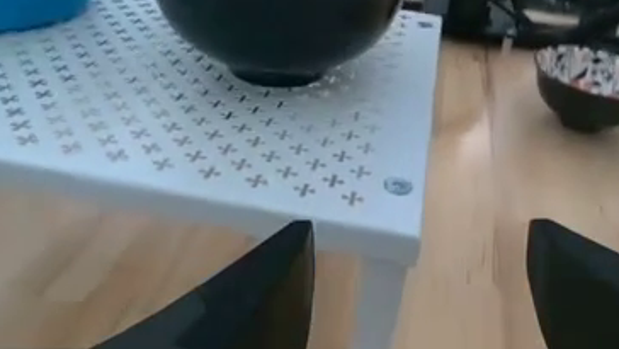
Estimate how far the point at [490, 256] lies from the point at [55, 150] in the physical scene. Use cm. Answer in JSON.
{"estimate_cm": 27.3}
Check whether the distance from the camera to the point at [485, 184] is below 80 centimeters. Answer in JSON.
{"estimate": true}
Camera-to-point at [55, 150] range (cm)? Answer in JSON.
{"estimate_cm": 19.3}
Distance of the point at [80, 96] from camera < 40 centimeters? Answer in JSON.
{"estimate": true}
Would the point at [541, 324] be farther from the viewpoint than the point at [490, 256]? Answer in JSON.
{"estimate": false}
